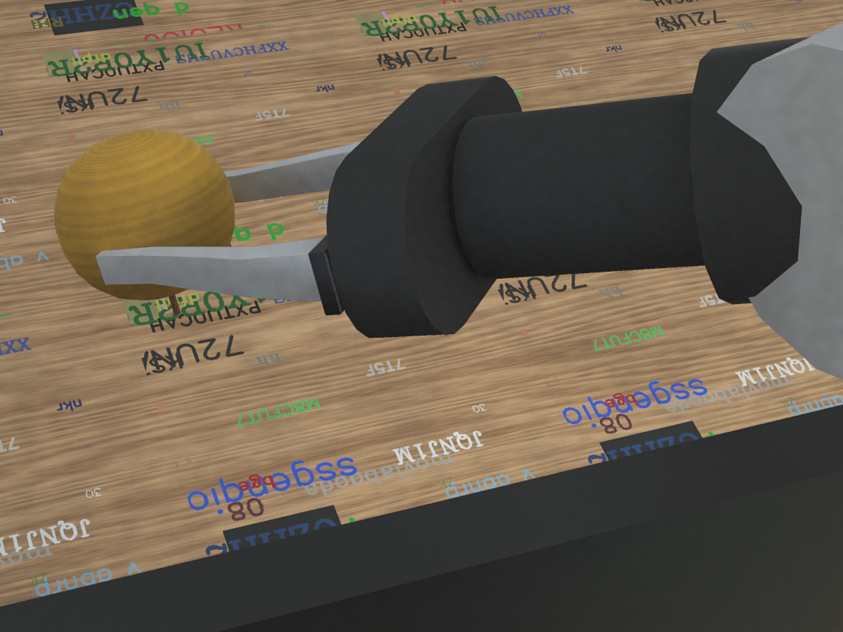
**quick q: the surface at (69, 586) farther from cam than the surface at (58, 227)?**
Yes.

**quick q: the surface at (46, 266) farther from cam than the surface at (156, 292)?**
Yes.

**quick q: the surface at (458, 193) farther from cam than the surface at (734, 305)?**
No.

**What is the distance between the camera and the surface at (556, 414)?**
Approximately 5.0 ft.

